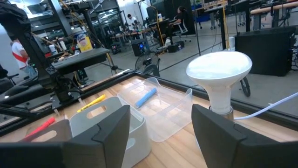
Q: What is the separation between the fingertips and the blue marker located at (146,98) (mm)?
A: Approx. 431 mm.
